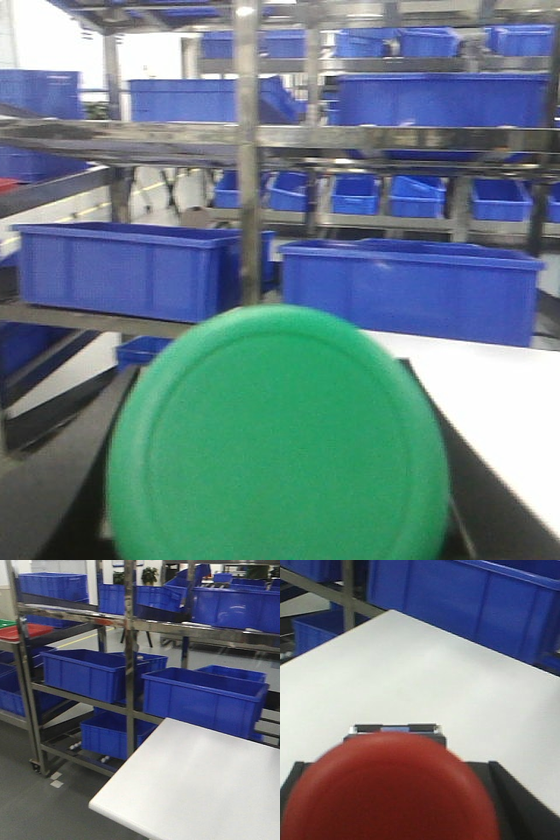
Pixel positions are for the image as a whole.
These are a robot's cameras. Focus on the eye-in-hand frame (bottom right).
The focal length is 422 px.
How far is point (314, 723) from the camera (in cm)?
59.7
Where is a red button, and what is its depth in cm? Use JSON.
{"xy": [390, 817], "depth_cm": 7.5}
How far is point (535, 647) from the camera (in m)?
0.802
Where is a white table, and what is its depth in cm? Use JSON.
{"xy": [482, 703], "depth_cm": 64.7}
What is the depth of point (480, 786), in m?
0.080
